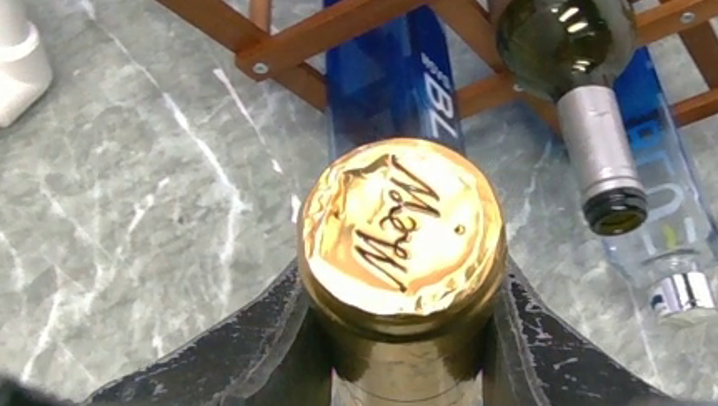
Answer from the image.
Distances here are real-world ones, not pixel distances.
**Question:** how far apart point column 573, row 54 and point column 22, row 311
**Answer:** 0.317 metres.

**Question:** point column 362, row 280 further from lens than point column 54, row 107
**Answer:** No.

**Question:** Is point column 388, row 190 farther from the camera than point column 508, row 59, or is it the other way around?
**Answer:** Point column 508, row 59.

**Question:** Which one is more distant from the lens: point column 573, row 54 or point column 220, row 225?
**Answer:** Point column 220, row 225.

